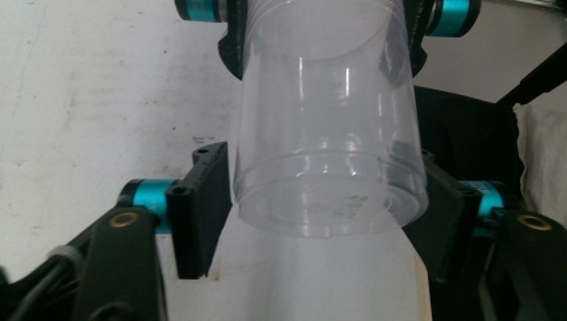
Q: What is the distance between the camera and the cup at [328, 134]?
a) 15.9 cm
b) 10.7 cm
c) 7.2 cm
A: c) 7.2 cm
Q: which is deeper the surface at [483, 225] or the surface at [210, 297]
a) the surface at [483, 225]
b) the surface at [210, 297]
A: b) the surface at [210, 297]
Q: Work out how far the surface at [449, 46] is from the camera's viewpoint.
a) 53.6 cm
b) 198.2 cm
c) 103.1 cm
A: c) 103.1 cm
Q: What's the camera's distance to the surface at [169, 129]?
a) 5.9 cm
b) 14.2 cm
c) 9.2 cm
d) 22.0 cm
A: d) 22.0 cm
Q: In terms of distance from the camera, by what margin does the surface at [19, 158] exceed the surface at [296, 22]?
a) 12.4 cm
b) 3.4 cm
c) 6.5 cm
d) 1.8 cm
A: a) 12.4 cm
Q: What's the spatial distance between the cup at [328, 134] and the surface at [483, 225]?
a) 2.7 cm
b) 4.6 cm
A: b) 4.6 cm
